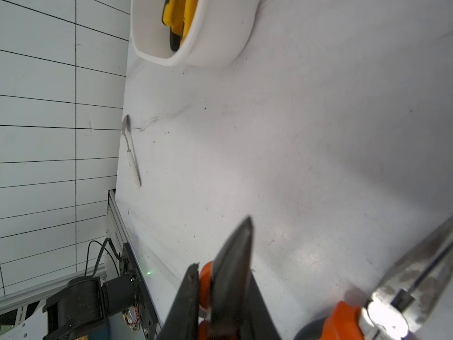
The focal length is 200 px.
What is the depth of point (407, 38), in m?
0.106
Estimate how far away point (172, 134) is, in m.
0.311
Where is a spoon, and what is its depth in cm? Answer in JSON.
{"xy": [132, 158], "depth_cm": 44.7}
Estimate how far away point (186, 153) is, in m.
0.283
